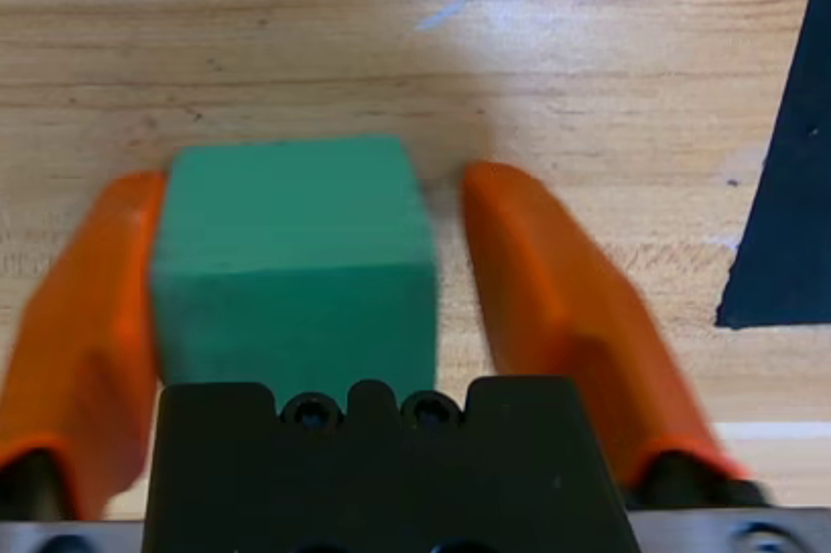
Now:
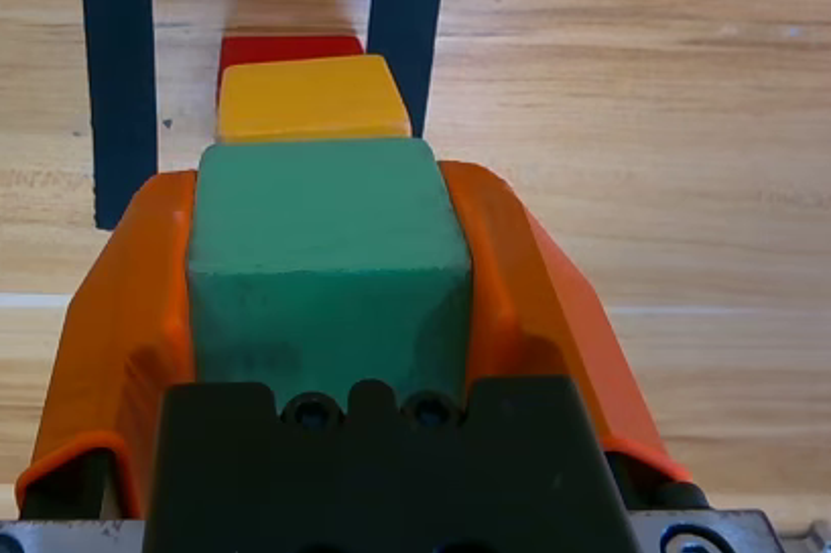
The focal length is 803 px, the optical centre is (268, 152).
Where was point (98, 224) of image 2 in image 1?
[718, 321]
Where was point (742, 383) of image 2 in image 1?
out of view
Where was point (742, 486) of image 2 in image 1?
out of view
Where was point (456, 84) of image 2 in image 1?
out of view
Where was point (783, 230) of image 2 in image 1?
out of view
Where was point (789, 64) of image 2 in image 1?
out of view
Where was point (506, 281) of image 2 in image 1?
on the gripper
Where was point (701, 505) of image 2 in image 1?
on the gripper
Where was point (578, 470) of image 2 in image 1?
on the gripper
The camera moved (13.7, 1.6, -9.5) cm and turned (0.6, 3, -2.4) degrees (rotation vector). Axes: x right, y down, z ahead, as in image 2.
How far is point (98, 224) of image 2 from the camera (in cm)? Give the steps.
Match in image 1: (718, 321)
Lens distortion: small
Corrected for the turn = (718, 321) rotated by (-0.6, -3, 2.4) degrees = (658, 342)
Disparity in x = 658 − 98 = 560 px
Pixels from centre = 658 − 268 = 390 px
Depth = (focal length × move right − pixels from centre × move ahead) ÷ disparity = (803 × 13.7 − 390 × (-9.5)) ÷ 560 = (11001.1 − (-3705)) ÷ 560 = 14706.1 ÷ 560 = 26.3 cm
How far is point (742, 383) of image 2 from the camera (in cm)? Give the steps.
Match in image 1: out of view, so can't triangulate
Depth ≈ 29.4 cm
